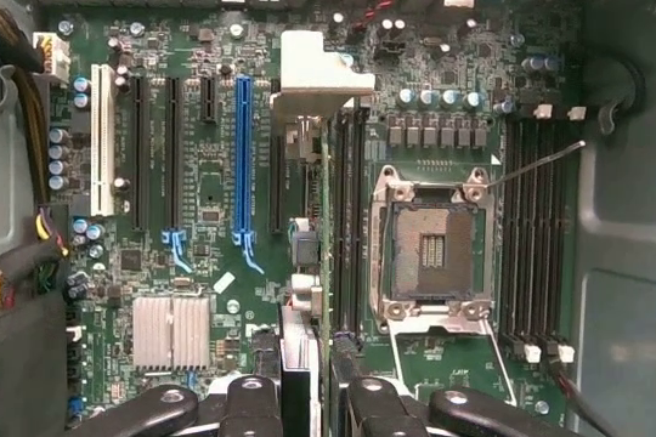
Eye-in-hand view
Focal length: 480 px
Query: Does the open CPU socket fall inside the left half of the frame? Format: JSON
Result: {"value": "no"}
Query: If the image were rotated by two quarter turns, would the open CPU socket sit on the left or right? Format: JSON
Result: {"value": "left"}
